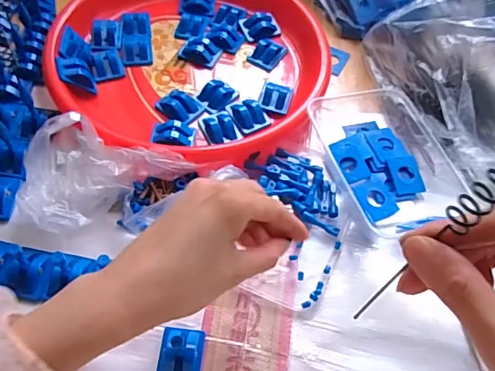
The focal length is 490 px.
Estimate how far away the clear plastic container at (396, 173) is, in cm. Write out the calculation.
Opposite edges: (347, 94), (419, 227)
True span ≈ 15.4 cm
Span in the image = √((419 - 347)² + (227 - 94)²) = 151 px
Depth = focal length · true span / span in the image = 490 · 15.4 / 151 = 50.0 cm
